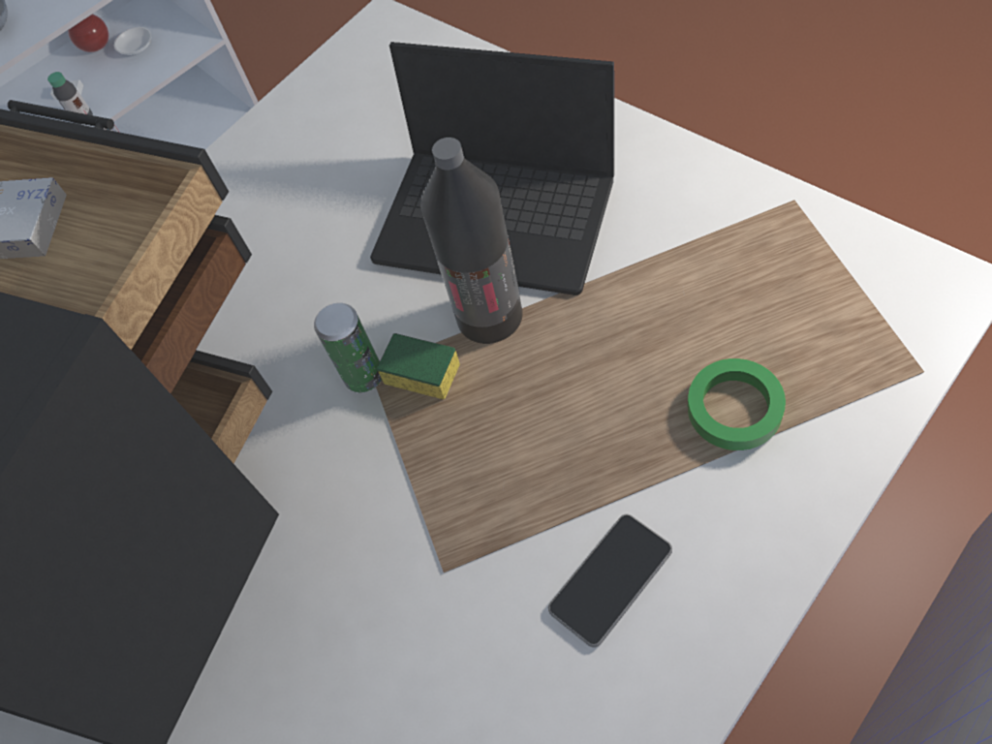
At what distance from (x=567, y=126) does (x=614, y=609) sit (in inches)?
25.04

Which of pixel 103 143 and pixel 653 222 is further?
pixel 653 222

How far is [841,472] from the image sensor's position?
41.52 inches

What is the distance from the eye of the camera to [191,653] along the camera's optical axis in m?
1.009

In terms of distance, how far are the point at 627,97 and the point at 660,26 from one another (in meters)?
0.267

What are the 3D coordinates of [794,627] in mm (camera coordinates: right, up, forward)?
(313, -268, 977)

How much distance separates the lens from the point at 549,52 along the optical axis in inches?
97.22

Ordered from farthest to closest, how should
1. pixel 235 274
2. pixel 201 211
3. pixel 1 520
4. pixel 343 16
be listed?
pixel 343 16
pixel 235 274
pixel 201 211
pixel 1 520

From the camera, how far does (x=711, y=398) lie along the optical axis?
1.120m

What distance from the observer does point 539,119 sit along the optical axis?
1255 millimetres

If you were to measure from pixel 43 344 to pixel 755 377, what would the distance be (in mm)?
758

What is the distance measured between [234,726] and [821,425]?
2.423 ft

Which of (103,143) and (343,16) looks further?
(343,16)

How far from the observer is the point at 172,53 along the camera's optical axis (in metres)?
1.985

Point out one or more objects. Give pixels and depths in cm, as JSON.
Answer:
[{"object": "laptop", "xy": [517, 143], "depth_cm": 130.0}, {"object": "sponge", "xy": [418, 365], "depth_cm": 115.3}]

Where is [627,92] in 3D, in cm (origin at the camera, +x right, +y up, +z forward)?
(33.2, 70.7, 235.8)

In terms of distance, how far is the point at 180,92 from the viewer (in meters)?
2.247

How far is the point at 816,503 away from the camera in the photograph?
104.1 centimetres
